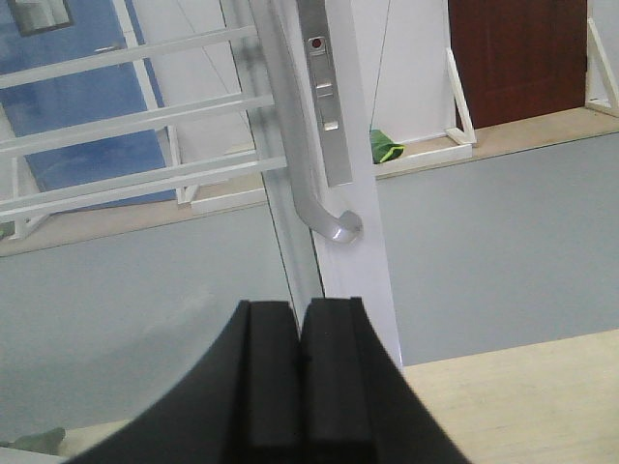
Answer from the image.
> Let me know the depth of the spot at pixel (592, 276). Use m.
1.530 metres
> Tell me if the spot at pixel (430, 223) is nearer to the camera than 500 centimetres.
yes
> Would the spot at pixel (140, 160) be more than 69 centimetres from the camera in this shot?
no
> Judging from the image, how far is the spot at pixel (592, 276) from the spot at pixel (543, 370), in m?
0.494 metres
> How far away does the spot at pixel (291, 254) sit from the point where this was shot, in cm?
57.3 centimetres
